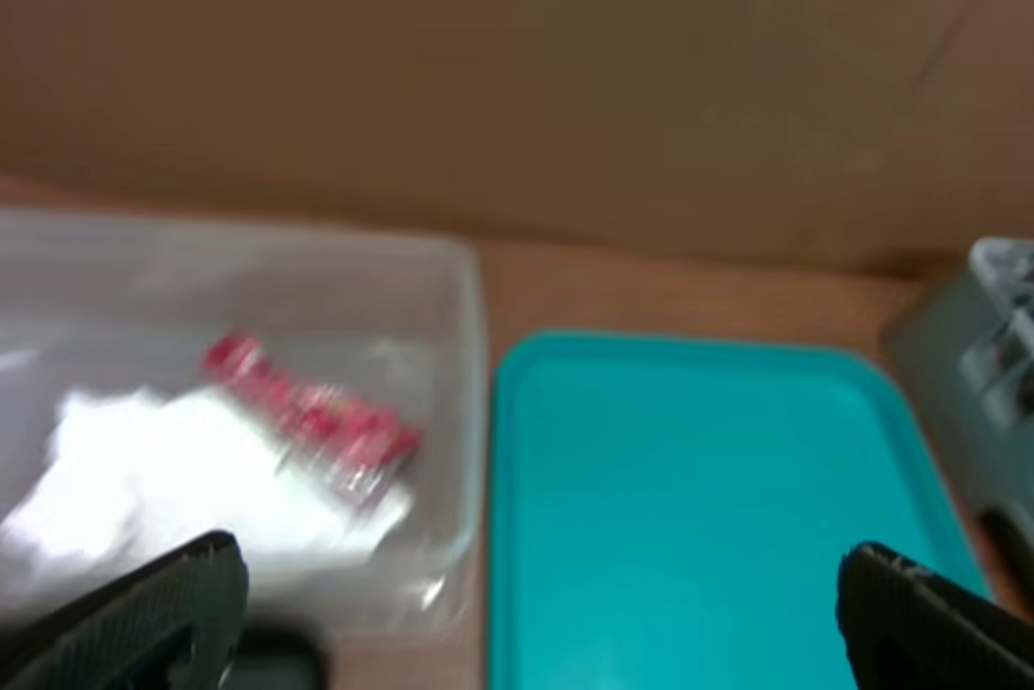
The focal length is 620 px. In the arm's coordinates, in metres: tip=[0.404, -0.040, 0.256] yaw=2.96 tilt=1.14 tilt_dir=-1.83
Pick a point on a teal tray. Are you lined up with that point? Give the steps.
Teal tray: pixel (707, 460)
Where the gripper would land if lowered straight down: below the image
Gap right in the image ~ 0.157 m
Gap up in the image ~ 0.171 m
Image right, in the arm's axes = (cos(yaw), sin(yaw)) = (cos(2.96), sin(2.96)) = (-0.984, 0.181)
Image up, in the arm's axes = (-sin(yaw), cos(yaw)) = (-0.181, -0.984)
Move = gap right * image right + gap up * image up = 0.157 * (-0.984, 0.181) + 0.171 * (-0.181, -0.984) = (-0.185, -0.140) m
Target = tip + move = (0.404, -0.040) + (-0.185, -0.140) = (0.219, -0.180) m
Distance to move = sqrt((-0.185)**2 + (-0.140)**2) = 0.232 m
Lined up (within 0.02 m)? 0.232 >= 0.02, so no
